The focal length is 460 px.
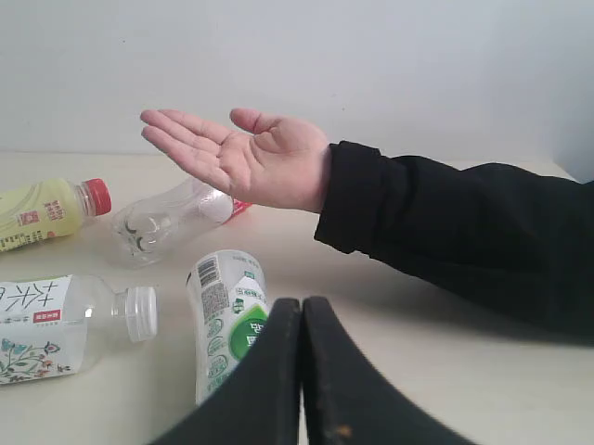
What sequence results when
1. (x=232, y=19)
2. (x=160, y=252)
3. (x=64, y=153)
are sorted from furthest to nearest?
1. (x=64, y=153)
2. (x=232, y=19)
3. (x=160, y=252)

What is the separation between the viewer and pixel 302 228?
1.719ft

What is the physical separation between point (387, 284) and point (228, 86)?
362mm

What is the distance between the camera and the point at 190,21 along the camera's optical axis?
59.0cm

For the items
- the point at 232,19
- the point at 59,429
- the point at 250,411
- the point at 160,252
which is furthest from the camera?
the point at 232,19

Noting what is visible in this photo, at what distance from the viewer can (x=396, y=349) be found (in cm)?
37.1

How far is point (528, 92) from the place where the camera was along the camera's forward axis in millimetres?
665

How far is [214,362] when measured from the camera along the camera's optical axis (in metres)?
0.28

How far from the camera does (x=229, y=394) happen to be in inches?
2.94

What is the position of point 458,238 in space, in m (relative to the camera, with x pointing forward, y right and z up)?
(0.322, 0.114, -0.024)

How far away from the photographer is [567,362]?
36.9 cm

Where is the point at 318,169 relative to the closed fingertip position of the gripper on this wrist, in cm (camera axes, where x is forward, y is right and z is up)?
(20.8, 1.5, 6.0)

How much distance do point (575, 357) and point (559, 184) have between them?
0.483ft

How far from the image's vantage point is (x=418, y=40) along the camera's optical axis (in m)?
0.62

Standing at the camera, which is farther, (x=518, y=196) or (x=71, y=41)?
(x=71, y=41)

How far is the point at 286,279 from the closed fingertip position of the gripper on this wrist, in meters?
0.33

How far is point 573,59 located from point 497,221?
1.518 feet

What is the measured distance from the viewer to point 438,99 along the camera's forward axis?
0.67 meters

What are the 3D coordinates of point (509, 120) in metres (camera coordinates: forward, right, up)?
(0.688, 0.318, 0.127)

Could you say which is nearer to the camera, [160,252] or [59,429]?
[59,429]

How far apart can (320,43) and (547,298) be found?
1.400 feet

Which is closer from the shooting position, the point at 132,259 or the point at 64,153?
the point at 132,259

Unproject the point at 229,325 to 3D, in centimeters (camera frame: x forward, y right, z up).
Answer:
(30.2, -4.3, -8.0)

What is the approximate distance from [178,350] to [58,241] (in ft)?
0.69

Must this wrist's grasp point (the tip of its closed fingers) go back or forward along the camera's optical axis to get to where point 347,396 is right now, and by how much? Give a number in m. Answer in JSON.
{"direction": "back", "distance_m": 0.047}

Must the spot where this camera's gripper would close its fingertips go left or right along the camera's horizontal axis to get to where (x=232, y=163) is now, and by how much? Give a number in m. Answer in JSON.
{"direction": "left", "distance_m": 0.047}

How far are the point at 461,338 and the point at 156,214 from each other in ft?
0.98
